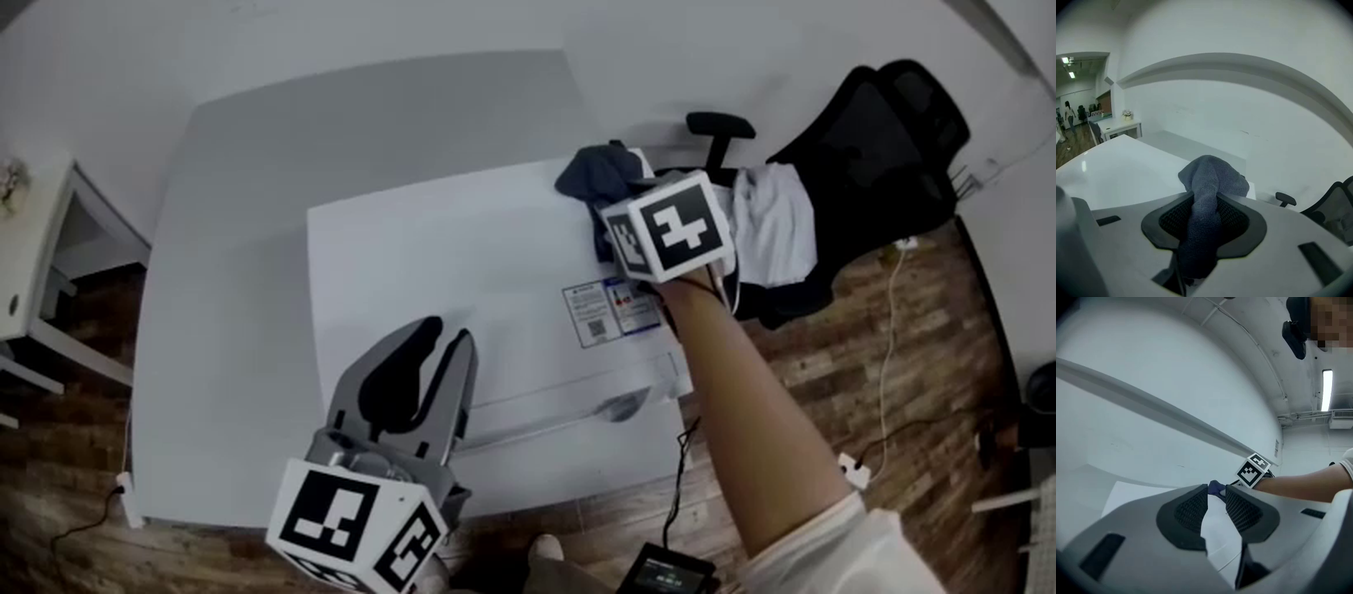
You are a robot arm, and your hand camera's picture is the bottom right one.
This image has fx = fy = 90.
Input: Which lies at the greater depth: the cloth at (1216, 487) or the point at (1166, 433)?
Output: the point at (1166, 433)
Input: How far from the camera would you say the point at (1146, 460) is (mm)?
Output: roughly 723 mm
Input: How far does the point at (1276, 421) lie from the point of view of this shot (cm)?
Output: roughly 200.6 cm
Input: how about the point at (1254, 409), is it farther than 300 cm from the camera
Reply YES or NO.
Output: NO
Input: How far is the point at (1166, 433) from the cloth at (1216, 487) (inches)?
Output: roughly 27.1 in
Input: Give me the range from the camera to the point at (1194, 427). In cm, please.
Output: roughly 94.5 cm
